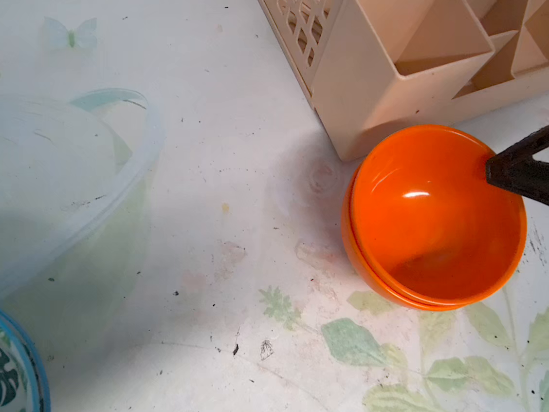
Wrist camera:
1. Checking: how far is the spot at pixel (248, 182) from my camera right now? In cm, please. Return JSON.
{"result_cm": 26.9}
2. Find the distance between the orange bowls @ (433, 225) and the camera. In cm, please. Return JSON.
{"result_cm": 25.0}
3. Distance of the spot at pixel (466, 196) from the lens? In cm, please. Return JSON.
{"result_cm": 23.7}
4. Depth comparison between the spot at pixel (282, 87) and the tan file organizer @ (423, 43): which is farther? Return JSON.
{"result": "spot at pixel (282, 87)"}
